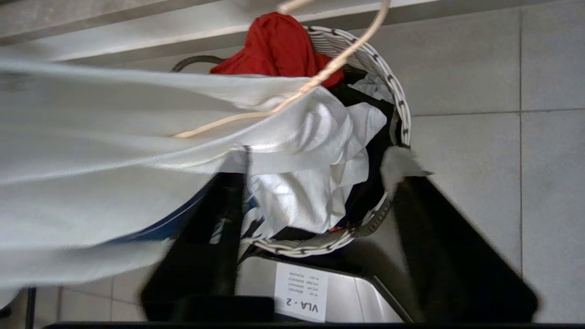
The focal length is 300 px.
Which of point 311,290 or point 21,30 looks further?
point 21,30

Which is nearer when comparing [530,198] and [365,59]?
[365,59]

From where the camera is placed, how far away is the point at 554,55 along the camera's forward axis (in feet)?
2.04

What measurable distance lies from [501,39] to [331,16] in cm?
39.3

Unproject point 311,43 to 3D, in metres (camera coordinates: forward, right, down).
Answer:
(0.476, 0.030, -0.198)

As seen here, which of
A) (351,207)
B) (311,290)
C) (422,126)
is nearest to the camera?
(351,207)

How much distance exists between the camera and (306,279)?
0.54 metres

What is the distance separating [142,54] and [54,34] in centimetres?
23.1

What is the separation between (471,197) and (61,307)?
147.2 cm

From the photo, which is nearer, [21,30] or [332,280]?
[332,280]

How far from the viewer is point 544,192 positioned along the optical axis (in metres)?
0.62

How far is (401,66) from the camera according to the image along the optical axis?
0.74m

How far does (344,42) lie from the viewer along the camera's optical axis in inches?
17.81

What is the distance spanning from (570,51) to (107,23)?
3.529ft

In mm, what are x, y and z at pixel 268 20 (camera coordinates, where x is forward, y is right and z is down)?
(434, -36, -215)

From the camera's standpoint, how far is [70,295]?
113.3 cm

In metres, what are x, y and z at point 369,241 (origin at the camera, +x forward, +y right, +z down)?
(0.749, 0.193, 0.189)

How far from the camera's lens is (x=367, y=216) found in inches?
16.58

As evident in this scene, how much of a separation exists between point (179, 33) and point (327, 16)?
1.405 ft

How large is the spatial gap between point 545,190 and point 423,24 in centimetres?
46.4

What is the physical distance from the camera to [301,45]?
0.44 meters

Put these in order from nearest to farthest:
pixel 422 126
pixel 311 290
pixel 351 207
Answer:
1. pixel 351 207
2. pixel 311 290
3. pixel 422 126

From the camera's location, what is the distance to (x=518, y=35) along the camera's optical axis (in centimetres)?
64.6
